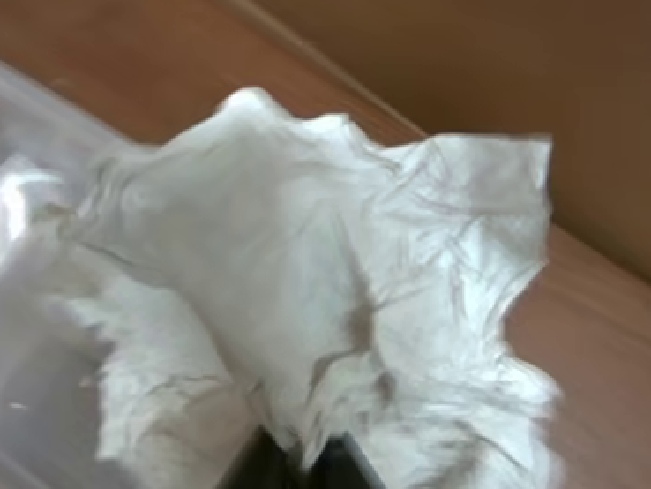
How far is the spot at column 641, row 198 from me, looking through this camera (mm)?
approximately 337 mm
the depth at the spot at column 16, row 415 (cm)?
approximately 32.8 cm
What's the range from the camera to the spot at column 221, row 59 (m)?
approximately 0.437 m
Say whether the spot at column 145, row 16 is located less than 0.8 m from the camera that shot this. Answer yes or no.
yes
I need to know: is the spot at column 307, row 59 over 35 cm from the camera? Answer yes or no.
yes
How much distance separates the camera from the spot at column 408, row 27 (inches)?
approximately 13.6 in
